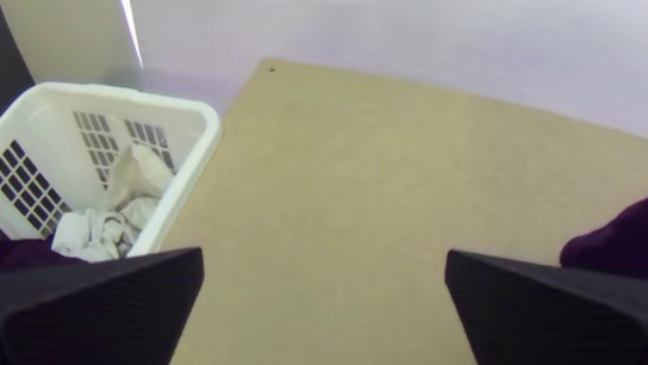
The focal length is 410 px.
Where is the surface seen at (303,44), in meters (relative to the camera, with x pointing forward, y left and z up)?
(0.684, 0.036, 0.238)

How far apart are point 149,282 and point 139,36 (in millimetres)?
860

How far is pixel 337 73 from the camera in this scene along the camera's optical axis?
1.806ft

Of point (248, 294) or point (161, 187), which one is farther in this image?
point (161, 187)

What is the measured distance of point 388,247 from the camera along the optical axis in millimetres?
380

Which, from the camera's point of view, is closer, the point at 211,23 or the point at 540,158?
the point at 540,158

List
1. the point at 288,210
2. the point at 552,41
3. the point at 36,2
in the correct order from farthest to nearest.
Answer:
the point at 36,2, the point at 552,41, the point at 288,210

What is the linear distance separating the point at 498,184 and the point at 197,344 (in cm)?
34.4

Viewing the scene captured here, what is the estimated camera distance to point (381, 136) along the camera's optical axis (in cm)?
47.1

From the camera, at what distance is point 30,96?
0.552 m

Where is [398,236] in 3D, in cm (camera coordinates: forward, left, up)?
(38.7, -7.1, -5.2)

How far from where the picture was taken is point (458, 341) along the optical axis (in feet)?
1.045

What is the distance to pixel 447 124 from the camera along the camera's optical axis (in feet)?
1.590

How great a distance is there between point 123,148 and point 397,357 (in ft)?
1.634

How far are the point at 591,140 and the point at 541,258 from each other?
0.720ft

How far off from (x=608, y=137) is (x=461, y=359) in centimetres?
38.4

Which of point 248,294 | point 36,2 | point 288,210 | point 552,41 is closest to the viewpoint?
point 248,294

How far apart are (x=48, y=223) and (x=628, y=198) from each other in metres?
0.902

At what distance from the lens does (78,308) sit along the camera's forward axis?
0.057 meters

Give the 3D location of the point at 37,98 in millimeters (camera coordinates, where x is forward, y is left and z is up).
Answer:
(558, 481, 133)

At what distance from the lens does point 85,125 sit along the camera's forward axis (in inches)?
22.96

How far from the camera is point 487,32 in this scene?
56.1 centimetres

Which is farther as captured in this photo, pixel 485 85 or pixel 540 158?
pixel 485 85
